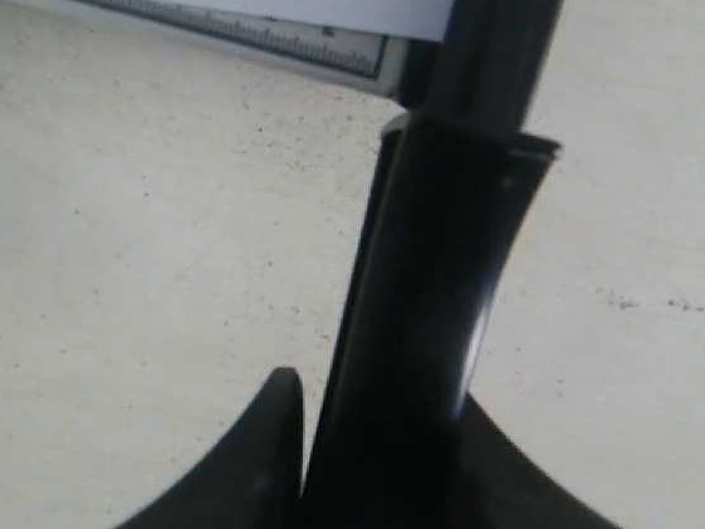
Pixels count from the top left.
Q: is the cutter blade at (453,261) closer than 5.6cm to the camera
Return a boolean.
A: false
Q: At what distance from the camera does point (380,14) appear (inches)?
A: approx. 4.1in
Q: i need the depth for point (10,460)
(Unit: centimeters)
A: approx. 17.2cm
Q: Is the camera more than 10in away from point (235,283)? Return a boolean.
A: false
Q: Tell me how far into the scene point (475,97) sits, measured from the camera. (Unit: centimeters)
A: approx. 7.9cm
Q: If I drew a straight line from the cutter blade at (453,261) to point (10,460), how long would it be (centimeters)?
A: approx. 15.1cm
